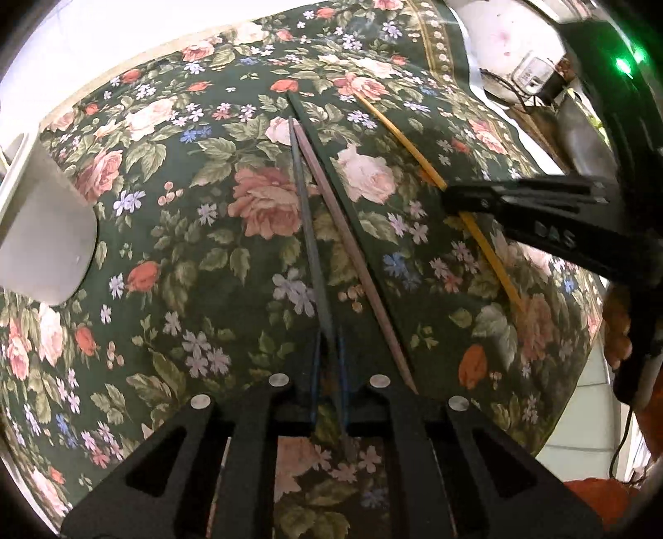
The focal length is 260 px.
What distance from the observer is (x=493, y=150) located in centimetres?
22.1

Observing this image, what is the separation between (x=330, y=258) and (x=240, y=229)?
0.054 metres

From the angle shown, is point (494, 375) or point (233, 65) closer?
point (494, 375)

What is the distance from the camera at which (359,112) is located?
0.189 meters

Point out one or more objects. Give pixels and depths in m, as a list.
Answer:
- brownish chopstick (357, 258): 0.146 m
- floral tablecloth (199, 232): 0.135 m
- dark blue-grey chopstick (309, 236): 0.146 m

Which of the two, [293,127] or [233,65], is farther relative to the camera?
[233,65]

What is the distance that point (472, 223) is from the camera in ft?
0.529

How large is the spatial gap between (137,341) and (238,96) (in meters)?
0.210

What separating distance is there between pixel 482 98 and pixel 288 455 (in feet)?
1.534

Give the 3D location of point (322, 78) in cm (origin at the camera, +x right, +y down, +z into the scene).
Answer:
(-1.0, -19.2, 20.8)

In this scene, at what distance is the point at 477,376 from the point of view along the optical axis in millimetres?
135

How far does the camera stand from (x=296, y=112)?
7.12 inches

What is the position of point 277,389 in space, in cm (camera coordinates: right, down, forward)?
(-1.8, 3.9, 7.4)

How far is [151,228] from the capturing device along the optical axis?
12.9 centimetres

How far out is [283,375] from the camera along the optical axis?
8.2 centimetres

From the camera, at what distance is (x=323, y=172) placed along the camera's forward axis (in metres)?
0.163

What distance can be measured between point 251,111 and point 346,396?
0.210 m

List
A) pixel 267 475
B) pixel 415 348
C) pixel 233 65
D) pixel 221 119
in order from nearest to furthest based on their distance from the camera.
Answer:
pixel 267 475
pixel 415 348
pixel 221 119
pixel 233 65
